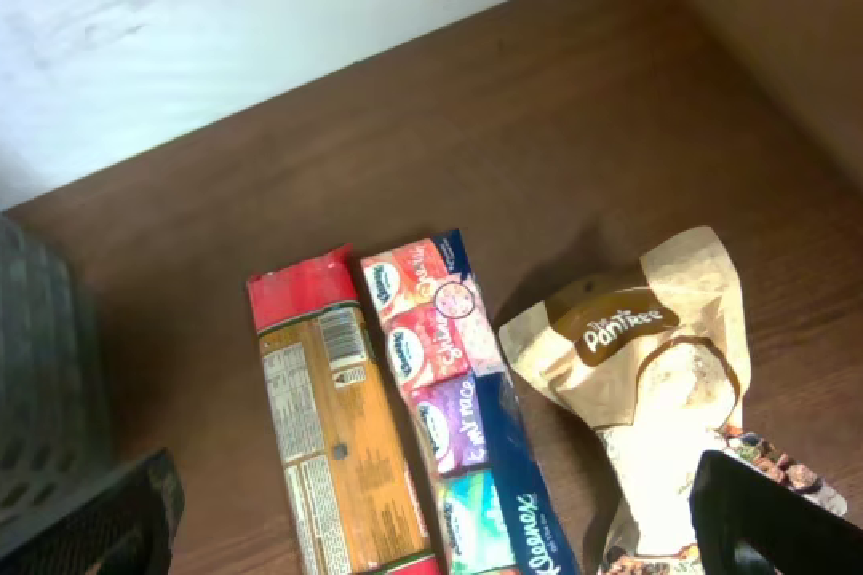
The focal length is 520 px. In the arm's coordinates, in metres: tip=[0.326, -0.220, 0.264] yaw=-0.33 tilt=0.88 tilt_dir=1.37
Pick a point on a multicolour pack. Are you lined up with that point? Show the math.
Multicolour pack: at (497, 518)
Going straight down, the gripper lands at: (496, 511)
Error right in the image ≈ 0.000 m
Error up in the image ≈ -0.004 m
Image right, in the arm's axes = (cos(yaw), sin(yaw)) = (cos(-0.33), sin(-0.33)) = (0.946, -0.324)
Image up, in the arm's axes = (-sin(yaw), cos(yaw)) = (0.324, 0.946)
Move = error right × image right + error up × image up = 0.000 × (0.946, -0.324) + (-0.004) × (0.324, 0.946) = (-0.001, -0.004) m
Target = tip + move = (0.326, -0.220) + (-0.001, -0.004) = (0.325, -0.224) m
Distance to move = √((-0.001)² + (-0.004)²) = 0.004 m
Lined up (within 0.02 m)? 0.004 < 0.02, so yes
